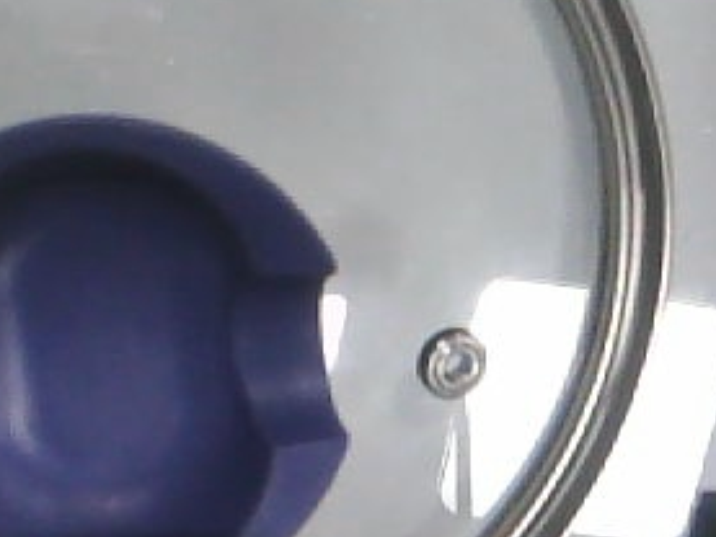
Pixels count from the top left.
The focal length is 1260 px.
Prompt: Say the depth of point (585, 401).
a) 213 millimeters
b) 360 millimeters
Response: a

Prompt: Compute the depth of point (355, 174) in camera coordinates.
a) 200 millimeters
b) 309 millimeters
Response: a

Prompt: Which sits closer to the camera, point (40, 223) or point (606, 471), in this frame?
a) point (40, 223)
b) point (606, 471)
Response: a

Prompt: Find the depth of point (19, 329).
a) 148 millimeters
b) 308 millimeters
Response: a

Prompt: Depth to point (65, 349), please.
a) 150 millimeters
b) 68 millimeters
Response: a

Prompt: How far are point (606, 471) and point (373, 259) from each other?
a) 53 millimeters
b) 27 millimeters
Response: a

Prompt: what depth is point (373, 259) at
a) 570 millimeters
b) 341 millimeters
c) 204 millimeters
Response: c

